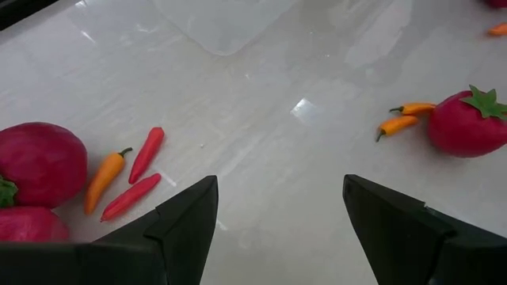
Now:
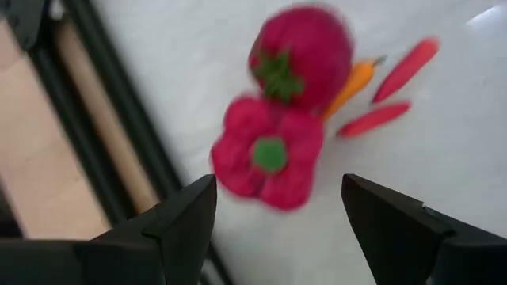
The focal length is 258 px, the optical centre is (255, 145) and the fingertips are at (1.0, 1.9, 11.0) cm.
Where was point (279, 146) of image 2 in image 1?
out of view
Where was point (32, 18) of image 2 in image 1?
out of view
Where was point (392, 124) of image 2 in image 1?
[152, 193]
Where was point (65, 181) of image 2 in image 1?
out of view
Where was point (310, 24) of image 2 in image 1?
[16, 134]
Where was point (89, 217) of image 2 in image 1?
out of view
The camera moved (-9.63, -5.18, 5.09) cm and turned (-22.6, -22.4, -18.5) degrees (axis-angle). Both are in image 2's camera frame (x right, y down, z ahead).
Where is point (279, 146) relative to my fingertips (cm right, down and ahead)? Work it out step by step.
In image 1: out of view, so can't triangulate
Depth by eye ≈ 13.8 cm
Right of the camera = (x - centre x) · depth / focal length = (279 - 255) · 13.8 / 258 = 1.3 cm
Down from the camera = (y - centre y) · depth / focal length = (146 - 145) · 13.8 / 258 = 0.1 cm
Offset = (right, down, depth) - fingertips = (1.3, 0.1, 13.8) - (1.0, 1.9, 11.0) = (0.3, -1.8, 2.8) cm
Is that point where the fingertips would close? no
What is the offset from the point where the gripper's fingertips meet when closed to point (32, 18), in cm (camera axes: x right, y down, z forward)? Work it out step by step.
In image 1: out of view, so can't triangulate
Depth by eye ≈ 21.5 cm
Right of the camera ≈ -18.9 cm
Down from the camera ≈ -10.7 cm
Offset = (right, down, depth) - fingertips = (-18.9, -10.7, 21.5) - (1.0, 1.9, 11.0) = (-19.9, -12.6, 10.5) cm
Is that point where the fingertips would close? no
